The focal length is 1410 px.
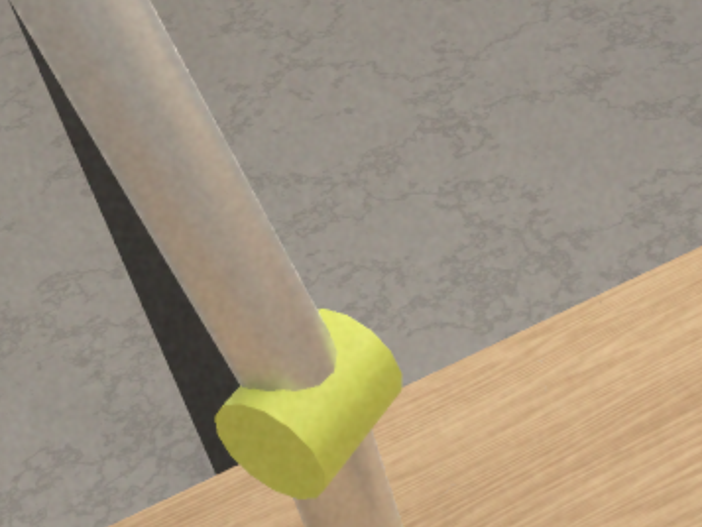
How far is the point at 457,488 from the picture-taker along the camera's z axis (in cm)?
73.6

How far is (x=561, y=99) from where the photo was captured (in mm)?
2562

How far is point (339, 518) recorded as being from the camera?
23.62 inches

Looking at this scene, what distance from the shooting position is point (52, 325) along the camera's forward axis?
2.387m

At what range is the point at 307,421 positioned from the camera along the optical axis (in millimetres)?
552
